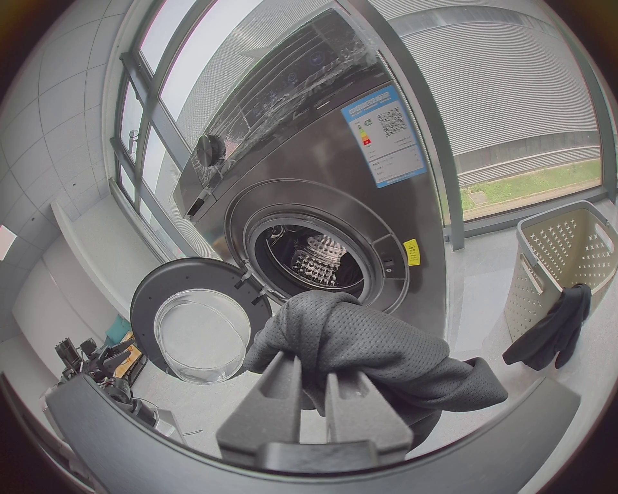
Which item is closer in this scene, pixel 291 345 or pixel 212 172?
pixel 291 345

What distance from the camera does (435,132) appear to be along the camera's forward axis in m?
0.449

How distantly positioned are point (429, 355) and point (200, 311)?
533 mm

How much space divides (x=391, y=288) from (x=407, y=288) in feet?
0.107

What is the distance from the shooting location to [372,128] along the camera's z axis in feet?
0.530

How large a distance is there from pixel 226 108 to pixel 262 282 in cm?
45.8

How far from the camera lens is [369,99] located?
0.466 feet

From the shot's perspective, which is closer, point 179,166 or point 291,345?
point 291,345

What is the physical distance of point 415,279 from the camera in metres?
0.276

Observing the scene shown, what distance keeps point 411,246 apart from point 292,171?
21.7cm

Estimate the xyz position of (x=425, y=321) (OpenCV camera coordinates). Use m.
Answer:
(0.285, 0.184, 0.338)

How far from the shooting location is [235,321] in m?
0.463

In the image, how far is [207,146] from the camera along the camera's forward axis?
0.243 m

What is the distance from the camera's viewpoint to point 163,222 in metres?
1.969

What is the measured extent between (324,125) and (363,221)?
14.8 cm

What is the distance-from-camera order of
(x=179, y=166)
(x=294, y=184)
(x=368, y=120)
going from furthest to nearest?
1. (x=179, y=166)
2. (x=294, y=184)
3. (x=368, y=120)

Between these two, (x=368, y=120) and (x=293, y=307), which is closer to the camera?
(x=293, y=307)

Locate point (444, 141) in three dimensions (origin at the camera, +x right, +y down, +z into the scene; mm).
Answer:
(506, -393, 451)

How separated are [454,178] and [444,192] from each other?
0.258 feet

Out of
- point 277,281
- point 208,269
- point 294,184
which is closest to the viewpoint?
point 294,184

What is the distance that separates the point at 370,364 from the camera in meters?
0.063

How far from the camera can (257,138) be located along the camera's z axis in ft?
0.691

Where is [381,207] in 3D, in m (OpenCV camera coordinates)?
(0.102, -0.055, 0.221)
